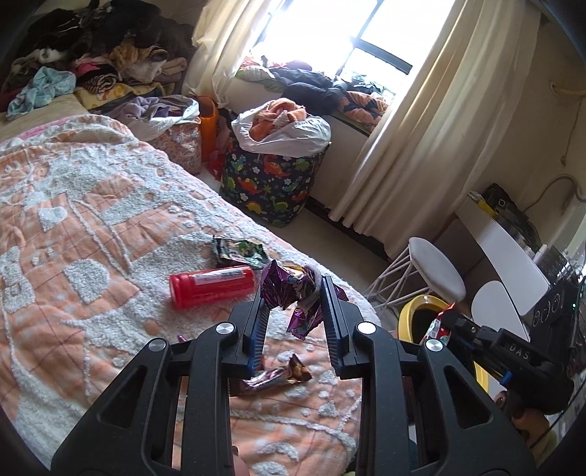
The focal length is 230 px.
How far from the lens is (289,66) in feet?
4.28

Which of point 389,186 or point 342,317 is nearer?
point 342,317

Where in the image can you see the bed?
(91,190)

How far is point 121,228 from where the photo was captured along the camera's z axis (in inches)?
8.39

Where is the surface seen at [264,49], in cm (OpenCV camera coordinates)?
(-26.0, -168.3, 154.6)

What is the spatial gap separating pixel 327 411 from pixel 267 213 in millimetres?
1062

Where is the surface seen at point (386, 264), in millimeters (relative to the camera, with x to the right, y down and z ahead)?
(646, 214, 1444)

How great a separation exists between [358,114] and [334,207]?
1.934 ft

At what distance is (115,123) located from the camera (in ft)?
1.27

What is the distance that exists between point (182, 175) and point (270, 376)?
0.34m

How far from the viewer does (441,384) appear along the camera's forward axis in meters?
0.05

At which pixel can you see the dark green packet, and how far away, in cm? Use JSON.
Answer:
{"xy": [240, 251], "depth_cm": 27.2}

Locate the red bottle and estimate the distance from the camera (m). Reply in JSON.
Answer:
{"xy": [211, 285], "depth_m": 0.203}

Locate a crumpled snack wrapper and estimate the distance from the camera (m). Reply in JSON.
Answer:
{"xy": [293, 293], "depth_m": 0.117}

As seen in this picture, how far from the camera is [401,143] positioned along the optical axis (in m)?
1.02

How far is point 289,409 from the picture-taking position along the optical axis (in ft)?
0.52

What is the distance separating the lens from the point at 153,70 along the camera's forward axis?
925 millimetres

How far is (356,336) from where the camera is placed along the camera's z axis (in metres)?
0.07

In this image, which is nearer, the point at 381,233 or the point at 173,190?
the point at 173,190

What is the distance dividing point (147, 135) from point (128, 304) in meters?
1.05

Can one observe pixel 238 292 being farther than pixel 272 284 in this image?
Yes
